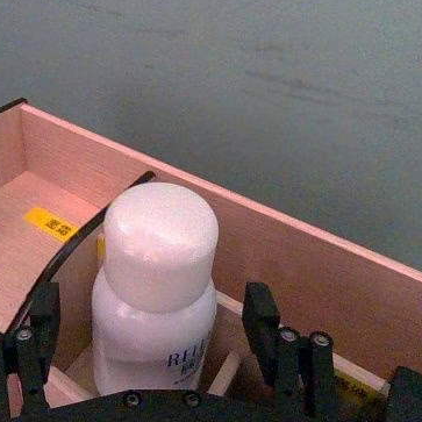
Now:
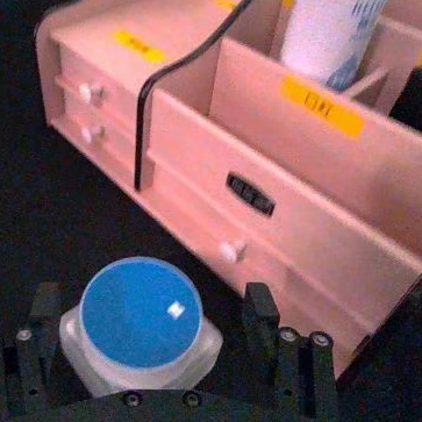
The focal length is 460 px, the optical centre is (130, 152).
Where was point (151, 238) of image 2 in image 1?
out of view
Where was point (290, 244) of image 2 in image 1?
out of view
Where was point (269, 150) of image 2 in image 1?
out of view
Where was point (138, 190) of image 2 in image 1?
out of view
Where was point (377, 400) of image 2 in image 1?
out of view
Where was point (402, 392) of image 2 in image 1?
out of view
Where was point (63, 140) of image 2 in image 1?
out of view
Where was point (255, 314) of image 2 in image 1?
on the gripper
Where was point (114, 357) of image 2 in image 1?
out of view
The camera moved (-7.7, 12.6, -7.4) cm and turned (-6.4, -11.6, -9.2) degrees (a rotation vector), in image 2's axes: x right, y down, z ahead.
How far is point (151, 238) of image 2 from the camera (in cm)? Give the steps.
Same point in image 1: out of view, so can't triangulate
Depth ≈ 30.1 cm
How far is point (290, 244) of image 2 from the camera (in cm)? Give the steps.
Same point in image 1: out of view, so can't triangulate
Depth ≈ 22.9 cm
